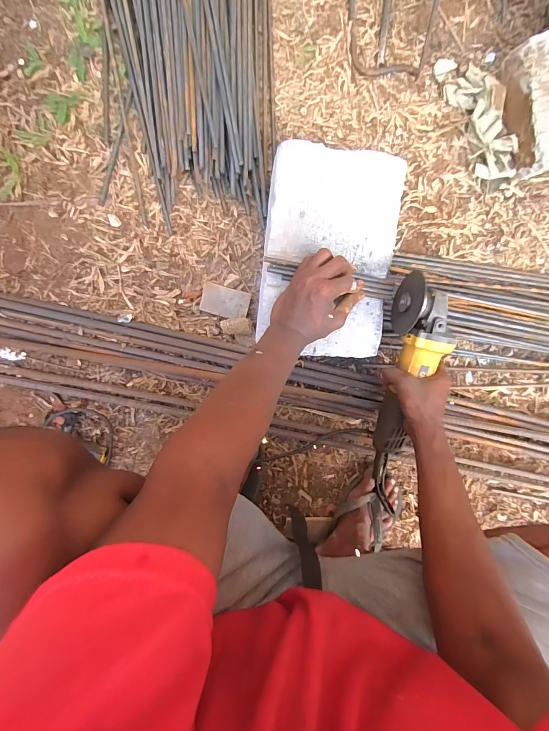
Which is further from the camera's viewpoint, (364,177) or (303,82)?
(303,82)

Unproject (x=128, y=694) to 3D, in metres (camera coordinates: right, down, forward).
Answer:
(-0.060, 0.136, 0.143)

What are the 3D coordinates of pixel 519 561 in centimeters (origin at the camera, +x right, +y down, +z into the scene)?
(27.8, 22.2, 39.1)

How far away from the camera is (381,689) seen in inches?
9.94

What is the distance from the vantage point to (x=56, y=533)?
21.4 cm

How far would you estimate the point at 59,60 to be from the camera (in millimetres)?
547

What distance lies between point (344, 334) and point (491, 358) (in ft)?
1.141

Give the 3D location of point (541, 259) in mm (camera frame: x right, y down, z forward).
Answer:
(533, -213, 690)

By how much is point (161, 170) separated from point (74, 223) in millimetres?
170

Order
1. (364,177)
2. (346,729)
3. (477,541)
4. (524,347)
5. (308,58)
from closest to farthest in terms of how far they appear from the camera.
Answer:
(346,729) → (477,541) → (364,177) → (308,58) → (524,347)

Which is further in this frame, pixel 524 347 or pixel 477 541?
pixel 524 347

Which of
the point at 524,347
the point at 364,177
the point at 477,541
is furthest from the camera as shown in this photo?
the point at 524,347

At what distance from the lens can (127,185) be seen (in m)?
0.576

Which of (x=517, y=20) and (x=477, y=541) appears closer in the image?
(x=477, y=541)

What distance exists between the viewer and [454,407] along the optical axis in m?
0.648

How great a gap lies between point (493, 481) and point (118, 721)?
787 mm

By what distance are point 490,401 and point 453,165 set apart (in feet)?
1.500

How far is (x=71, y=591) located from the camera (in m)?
0.172

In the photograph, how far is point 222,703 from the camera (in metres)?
0.214

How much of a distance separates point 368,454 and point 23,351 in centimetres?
65.7

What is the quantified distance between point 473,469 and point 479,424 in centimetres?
11.3

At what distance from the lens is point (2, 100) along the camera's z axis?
1.820 feet

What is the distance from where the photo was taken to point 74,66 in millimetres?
548
